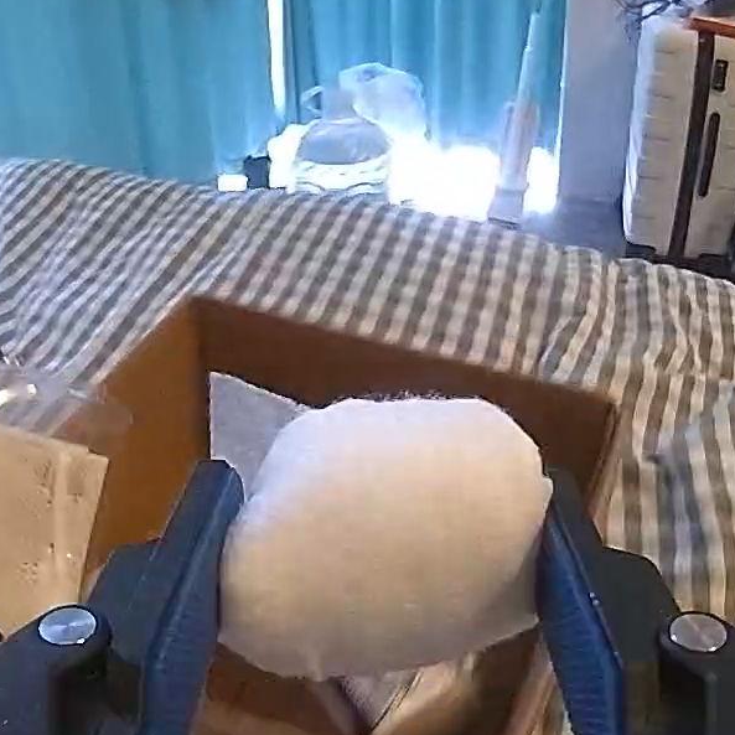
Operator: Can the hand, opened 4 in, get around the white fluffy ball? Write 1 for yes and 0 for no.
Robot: 1
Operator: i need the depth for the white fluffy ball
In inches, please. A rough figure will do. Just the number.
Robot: 4
